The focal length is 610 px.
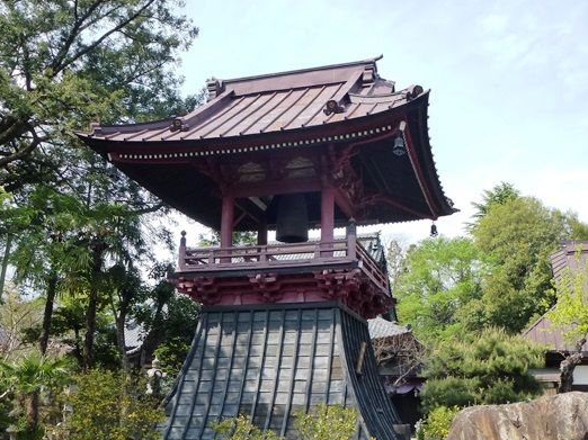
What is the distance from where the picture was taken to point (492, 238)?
39203 millimetres

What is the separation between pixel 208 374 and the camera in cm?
1425

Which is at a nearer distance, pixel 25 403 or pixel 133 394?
pixel 133 394

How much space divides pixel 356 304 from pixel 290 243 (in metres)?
2.42

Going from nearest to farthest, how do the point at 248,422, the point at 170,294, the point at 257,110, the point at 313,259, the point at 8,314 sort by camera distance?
1. the point at 248,422
2. the point at 313,259
3. the point at 257,110
4. the point at 170,294
5. the point at 8,314

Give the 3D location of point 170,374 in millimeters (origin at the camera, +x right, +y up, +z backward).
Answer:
(-4377, -5476, -21686)

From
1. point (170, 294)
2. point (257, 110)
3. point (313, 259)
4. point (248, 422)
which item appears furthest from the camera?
point (170, 294)

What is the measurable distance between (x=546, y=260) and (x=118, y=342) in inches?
1005

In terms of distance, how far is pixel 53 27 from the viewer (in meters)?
19.4

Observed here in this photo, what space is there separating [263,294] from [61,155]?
910 cm

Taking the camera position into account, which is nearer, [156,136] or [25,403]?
[156,136]

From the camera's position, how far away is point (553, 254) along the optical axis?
24.2 meters

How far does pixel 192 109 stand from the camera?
22.8 meters

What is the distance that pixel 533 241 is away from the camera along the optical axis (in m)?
37.8

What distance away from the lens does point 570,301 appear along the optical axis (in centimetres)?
1521

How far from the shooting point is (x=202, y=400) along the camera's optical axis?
13753 mm

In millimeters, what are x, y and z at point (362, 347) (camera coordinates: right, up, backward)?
(1671, -3120, -14992)

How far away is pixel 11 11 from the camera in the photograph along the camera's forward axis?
61.4 feet

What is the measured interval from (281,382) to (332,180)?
15.8ft

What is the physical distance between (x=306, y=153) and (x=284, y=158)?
0.60m

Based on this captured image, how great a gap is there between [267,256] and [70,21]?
429 inches

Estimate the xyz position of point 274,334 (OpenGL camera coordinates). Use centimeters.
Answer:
(-46, -270, -1438)
